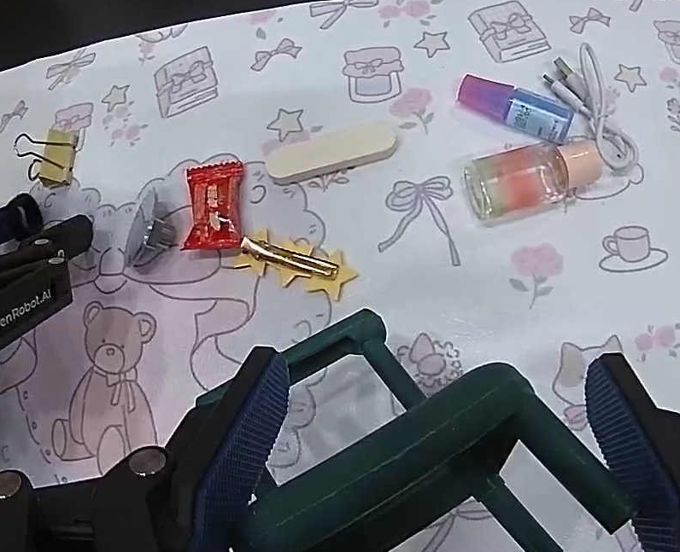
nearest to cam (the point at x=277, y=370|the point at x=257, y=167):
The point at x=277, y=370
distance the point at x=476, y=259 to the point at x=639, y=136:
11.2 centimeters
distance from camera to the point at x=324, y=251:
23.9 centimeters
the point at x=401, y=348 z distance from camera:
22.2 centimeters
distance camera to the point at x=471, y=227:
23.2 centimeters
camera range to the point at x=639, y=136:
23.2 centimeters
